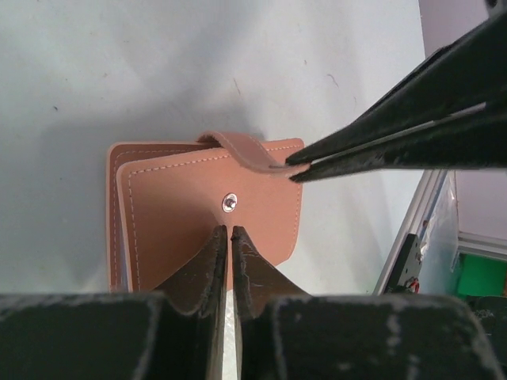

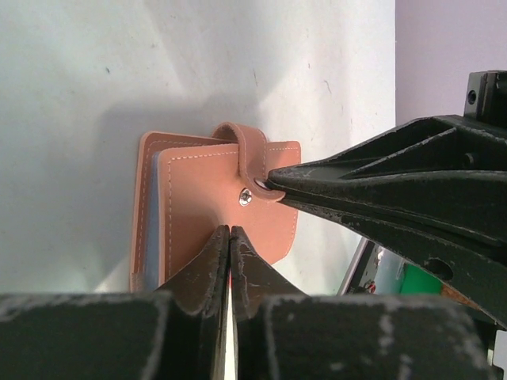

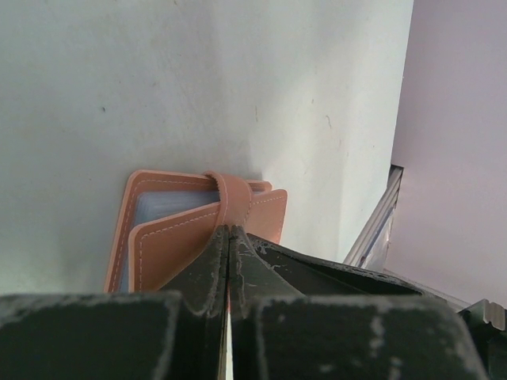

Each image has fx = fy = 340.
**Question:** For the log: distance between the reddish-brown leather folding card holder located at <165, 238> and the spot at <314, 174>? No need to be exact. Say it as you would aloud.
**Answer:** Eighteen centimetres

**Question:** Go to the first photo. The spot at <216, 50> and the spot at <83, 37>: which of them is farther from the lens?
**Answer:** The spot at <216, 50>

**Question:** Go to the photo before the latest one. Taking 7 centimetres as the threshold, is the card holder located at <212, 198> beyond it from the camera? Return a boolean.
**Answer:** True

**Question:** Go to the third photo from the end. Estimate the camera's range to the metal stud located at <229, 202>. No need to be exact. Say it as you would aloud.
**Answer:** Fifteen centimetres

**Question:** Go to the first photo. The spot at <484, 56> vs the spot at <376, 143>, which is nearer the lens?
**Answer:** The spot at <484, 56>

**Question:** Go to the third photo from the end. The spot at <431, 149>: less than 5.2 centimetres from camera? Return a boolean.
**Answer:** False

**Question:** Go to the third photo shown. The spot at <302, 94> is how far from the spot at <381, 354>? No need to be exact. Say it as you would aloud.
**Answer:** Twenty-one centimetres

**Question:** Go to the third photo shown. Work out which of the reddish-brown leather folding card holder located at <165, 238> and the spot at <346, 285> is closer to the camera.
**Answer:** The reddish-brown leather folding card holder located at <165, 238>

